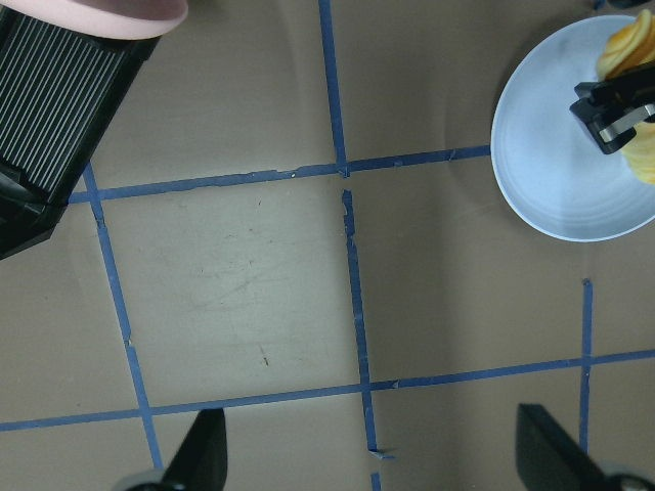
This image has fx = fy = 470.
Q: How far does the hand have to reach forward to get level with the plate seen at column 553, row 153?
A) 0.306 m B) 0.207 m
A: A
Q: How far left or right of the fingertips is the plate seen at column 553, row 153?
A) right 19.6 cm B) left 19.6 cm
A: A
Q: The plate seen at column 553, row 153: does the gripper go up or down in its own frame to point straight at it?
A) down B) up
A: B
